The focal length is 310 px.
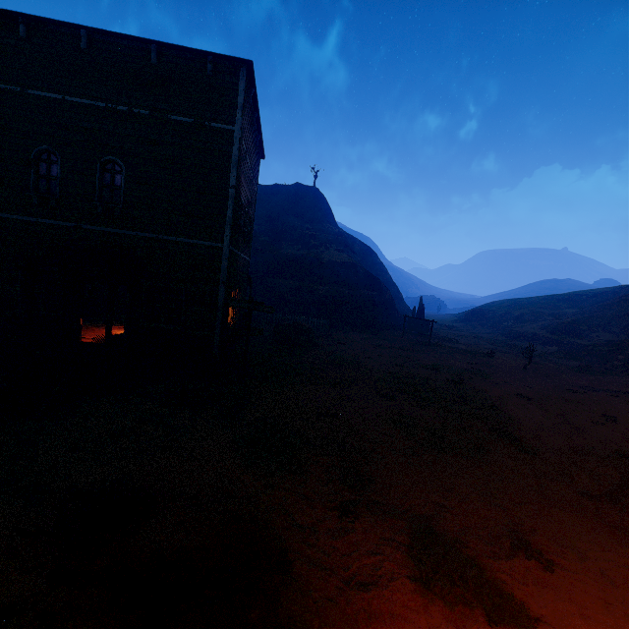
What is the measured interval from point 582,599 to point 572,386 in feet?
56.1

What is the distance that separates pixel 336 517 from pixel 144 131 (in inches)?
495

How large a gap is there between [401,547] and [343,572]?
46.7 inches

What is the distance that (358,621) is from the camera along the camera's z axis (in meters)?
3.98

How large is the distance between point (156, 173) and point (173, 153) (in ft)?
2.89

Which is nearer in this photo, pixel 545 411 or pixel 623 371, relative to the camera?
pixel 545 411

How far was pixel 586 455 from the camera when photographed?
962 centimetres

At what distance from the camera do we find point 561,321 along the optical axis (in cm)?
3666

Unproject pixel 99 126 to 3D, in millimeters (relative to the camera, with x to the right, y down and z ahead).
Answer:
(-7111, -6232, 10414)

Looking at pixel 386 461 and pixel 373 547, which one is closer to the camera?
pixel 373 547

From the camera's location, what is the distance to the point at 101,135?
1046 centimetres

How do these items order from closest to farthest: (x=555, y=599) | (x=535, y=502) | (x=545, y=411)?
(x=555, y=599) < (x=535, y=502) < (x=545, y=411)

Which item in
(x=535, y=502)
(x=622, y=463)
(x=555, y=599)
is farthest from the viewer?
(x=622, y=463)

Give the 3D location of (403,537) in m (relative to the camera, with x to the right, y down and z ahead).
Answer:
(1.54, 3.86, 5.45)

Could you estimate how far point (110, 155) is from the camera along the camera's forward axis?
1055 centimetres

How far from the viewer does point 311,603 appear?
13.5 feet

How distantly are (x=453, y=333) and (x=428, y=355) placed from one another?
2001cm

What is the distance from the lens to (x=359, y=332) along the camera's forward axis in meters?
28.3

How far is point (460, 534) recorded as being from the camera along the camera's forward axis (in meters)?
5.69

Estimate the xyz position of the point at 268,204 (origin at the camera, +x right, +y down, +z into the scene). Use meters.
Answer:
(-7.57, -18.15, 52.09)

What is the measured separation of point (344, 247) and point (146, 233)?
115ft

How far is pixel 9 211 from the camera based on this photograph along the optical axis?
34.2ft

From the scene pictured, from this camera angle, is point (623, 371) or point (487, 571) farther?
point (623, 371)
